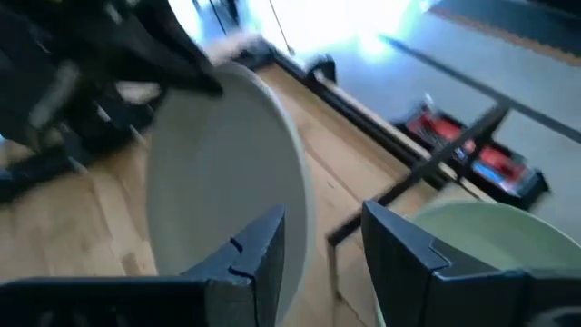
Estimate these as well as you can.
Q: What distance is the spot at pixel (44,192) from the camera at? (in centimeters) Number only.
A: 49.3
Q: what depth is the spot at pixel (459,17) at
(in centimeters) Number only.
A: 230.8
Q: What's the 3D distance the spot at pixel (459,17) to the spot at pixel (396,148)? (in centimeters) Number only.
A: 245.6
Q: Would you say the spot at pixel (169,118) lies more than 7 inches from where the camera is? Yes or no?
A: yes
